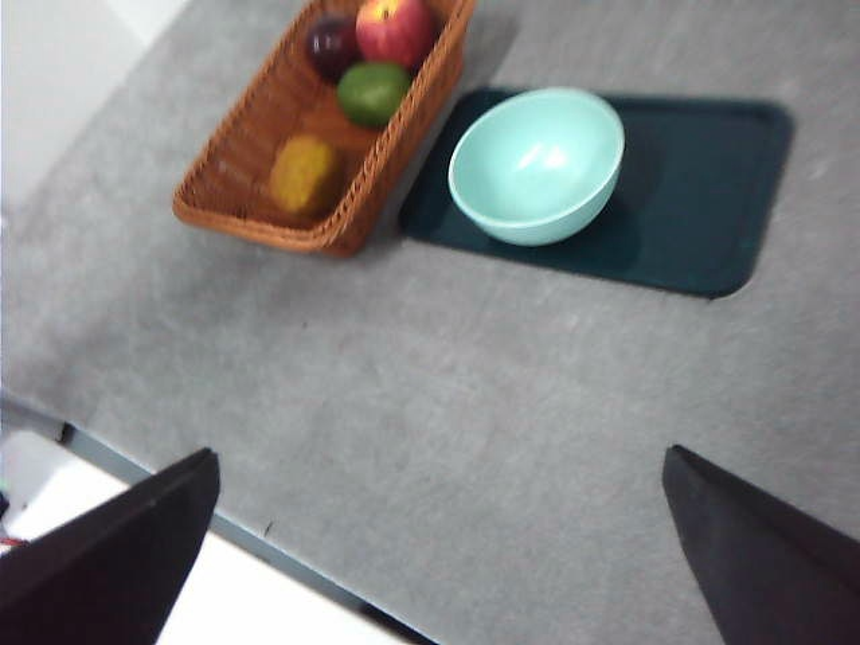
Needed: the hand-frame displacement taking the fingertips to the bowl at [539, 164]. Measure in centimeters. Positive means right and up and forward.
+7.5, +1.6, +36.7
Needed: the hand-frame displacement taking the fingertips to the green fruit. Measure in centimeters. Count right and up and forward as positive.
-5.7, +6.7, +43.9
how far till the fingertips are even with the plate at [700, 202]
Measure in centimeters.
31.0
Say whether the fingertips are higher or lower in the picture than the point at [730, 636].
higher
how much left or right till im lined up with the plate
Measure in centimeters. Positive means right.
+17.6
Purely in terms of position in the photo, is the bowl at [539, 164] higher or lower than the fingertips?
higher
